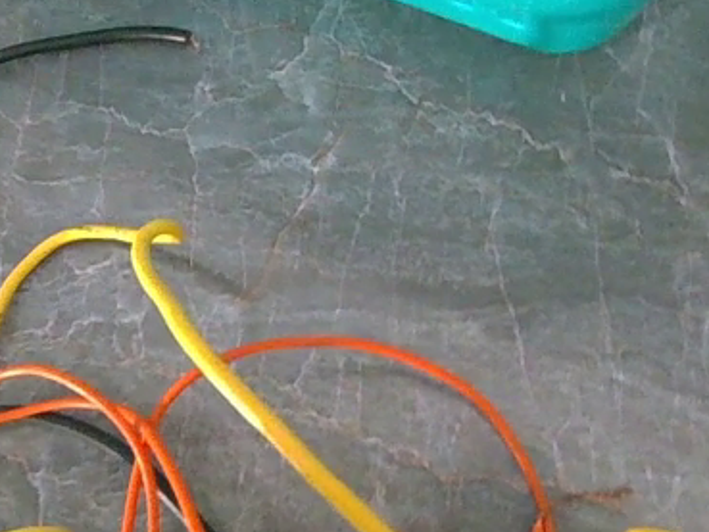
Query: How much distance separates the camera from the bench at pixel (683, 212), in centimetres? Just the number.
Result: 14.6
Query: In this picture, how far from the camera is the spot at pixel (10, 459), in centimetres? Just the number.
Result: 15.0
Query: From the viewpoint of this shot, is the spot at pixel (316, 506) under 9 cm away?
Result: no
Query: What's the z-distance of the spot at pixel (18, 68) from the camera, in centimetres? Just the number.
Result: 18.0
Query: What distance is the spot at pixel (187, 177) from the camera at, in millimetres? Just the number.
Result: 164
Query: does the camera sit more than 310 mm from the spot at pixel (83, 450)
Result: no
